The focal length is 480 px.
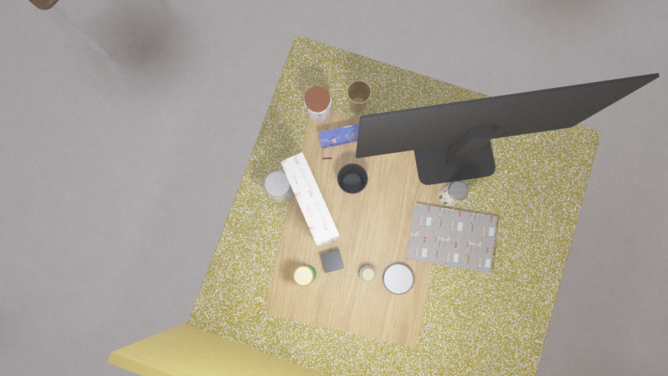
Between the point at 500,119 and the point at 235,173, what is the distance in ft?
4.250

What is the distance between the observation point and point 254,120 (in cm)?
210.7

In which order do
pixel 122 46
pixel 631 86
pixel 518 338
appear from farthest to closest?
1. pixel 122 46
2. pixel 518 338
3. pixel 631 86

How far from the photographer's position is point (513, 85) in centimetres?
210.8

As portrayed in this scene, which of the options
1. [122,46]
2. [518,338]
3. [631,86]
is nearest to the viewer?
[631,86]

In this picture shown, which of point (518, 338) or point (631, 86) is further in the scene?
point (518, 338)

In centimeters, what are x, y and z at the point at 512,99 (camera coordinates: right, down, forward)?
(34.1, -16.9, 91.1)

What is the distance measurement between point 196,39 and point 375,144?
4.589 ft

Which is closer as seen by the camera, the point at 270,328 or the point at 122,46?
the point at 270,328

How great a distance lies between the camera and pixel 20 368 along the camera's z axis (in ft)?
6.465

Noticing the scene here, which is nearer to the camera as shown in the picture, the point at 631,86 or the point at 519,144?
the point at 631,86

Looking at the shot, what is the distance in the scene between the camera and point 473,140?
1106mm

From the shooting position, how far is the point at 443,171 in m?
1.355

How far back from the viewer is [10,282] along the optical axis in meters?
2.023

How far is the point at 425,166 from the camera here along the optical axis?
1.358m

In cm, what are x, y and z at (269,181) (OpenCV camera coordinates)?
(-17.0, -1.7, 125.9)

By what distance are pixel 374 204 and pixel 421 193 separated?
0.138 metres

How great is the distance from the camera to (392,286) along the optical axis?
50.64 inches

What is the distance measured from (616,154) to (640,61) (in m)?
0.441

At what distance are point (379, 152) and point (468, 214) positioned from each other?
32.4 cm

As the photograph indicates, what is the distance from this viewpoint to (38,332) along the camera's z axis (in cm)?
199.0

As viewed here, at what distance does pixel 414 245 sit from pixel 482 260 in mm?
191

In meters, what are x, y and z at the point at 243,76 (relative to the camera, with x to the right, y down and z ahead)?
(-0.406, -0.500, 2.138)
